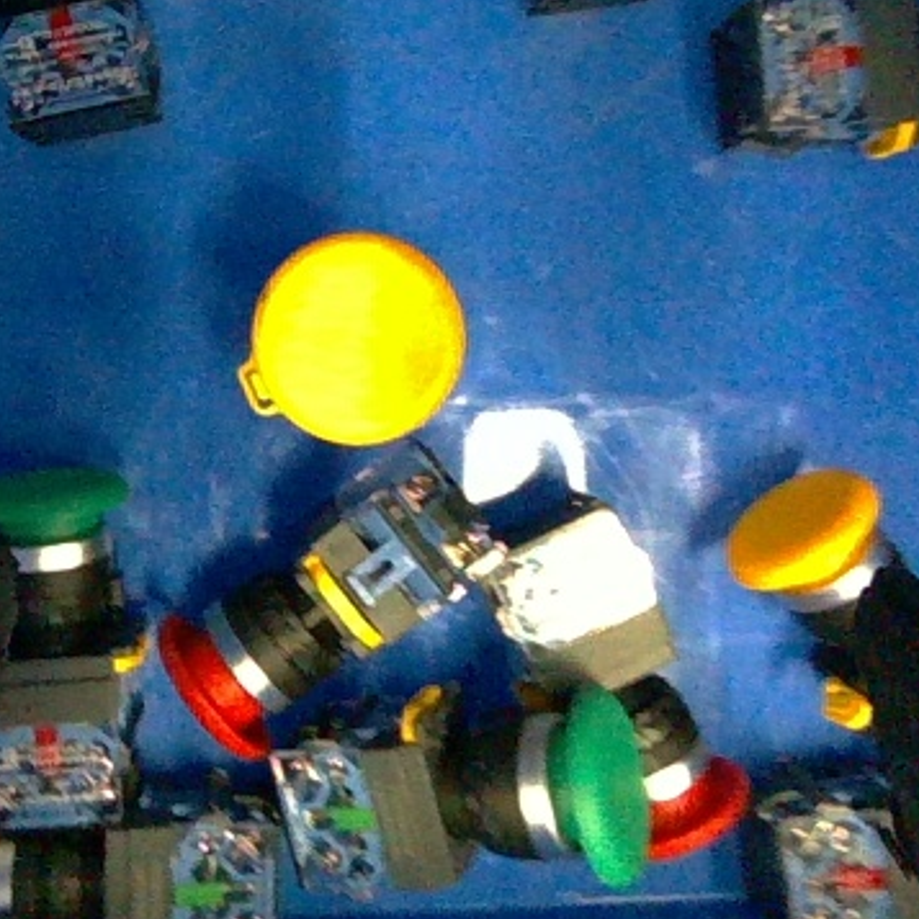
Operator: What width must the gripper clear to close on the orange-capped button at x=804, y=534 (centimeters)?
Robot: It's about 3.6 cm across.
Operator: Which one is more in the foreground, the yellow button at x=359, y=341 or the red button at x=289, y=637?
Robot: Going with the yellow button.
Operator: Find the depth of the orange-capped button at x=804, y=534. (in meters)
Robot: Roughly 0.229 m from the viewpoint.
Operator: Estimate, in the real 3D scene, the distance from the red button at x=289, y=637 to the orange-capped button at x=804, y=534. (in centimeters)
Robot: It comes to 11.7 cm.
